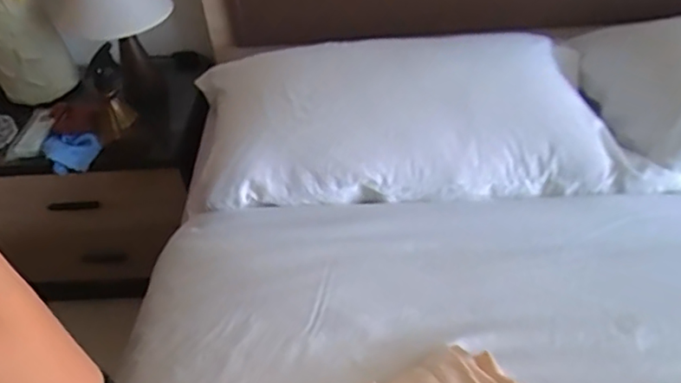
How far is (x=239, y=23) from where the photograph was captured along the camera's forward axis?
131.1 cm

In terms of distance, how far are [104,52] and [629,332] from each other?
1.044m

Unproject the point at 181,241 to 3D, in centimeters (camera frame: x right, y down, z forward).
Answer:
(-26.4, 8.3, 95.3)

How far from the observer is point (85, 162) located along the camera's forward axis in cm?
119.8

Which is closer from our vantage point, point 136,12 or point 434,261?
point 434,261

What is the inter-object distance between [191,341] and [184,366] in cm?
4.3

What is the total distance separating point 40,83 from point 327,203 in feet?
2.779

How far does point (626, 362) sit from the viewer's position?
70.8 cm

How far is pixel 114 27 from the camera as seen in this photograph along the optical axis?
123.8 centimetres

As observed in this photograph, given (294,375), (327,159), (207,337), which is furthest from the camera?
(327,159)

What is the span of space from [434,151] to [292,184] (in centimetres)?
23.5

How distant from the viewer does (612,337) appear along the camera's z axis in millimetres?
726

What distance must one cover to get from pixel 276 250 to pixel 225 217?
0.120m

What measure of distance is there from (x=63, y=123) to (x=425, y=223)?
0.832 m

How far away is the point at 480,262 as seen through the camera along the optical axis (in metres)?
0.845

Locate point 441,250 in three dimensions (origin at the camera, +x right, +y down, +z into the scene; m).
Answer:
(0.151, 0.089, 0.858)

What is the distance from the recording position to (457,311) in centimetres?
77.9

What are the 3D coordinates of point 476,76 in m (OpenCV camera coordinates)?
(0.249, -0.210, 1.049)

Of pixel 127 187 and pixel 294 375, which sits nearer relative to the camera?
pixel 294 375

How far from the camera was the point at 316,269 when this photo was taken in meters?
0.838

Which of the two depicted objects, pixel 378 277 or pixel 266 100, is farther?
pixel 266 100

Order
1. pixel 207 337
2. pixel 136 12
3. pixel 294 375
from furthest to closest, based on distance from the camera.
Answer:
pixel 136 12, pixel 207 337, pixel 294 375

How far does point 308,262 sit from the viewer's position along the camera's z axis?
2.786ft
